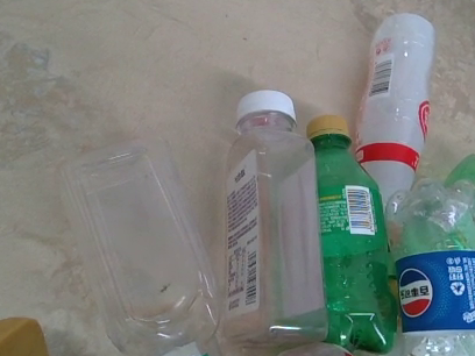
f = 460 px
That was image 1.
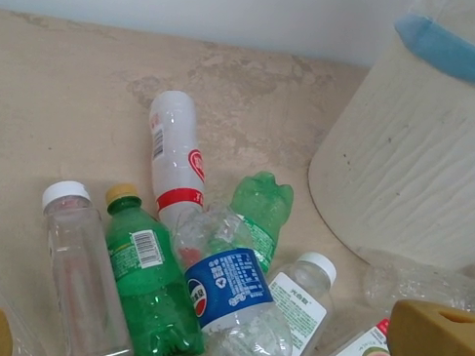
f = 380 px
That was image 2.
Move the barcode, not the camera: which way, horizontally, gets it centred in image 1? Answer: left
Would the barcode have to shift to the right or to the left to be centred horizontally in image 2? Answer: right
